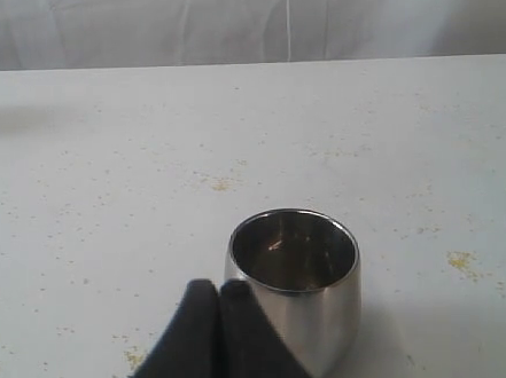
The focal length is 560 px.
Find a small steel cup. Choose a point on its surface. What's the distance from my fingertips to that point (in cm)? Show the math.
Where the fingertips would meet: at (218, 321), depth ~ 12.0 cm
Small steel cup: at (297, 258), depth ~ 32.9 cm
Forward = object depth - fingertip depth = 32.9 - 12.0 = 20.9 cm
Right of the fingertips ~ 4.9 cm
Down from the fingertips ~ 1.9 cm
Straight-line distance = sqrt(forward**2 + right**2 + down**2) = sqrt(20.9**2 + 4.9**2 + 1.9**2) = 21.6 cm
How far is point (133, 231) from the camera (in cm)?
42.4
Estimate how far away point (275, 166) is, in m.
0.497
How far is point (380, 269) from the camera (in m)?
0.378
